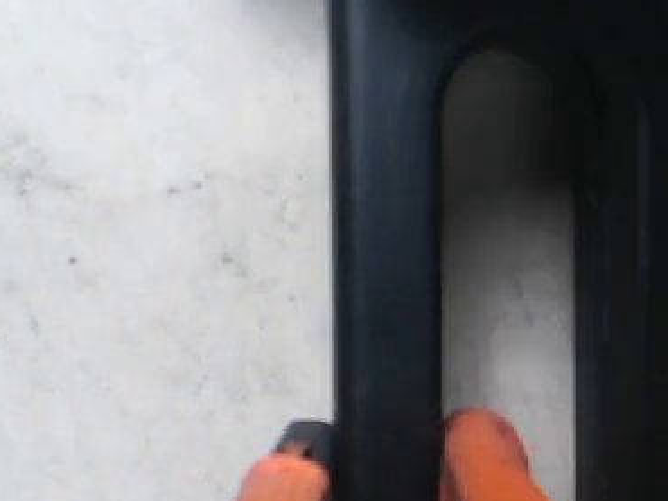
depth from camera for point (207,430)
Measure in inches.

Maybe 5.8 inches.

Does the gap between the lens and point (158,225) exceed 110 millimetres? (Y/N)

Y

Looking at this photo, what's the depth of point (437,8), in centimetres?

Roughly 10.0 centimetres from the viewpoint.

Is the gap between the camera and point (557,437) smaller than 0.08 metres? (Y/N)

N

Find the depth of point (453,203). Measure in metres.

About 0.145 metres.

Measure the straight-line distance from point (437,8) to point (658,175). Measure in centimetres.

They're about 3.3 centimetres apart.

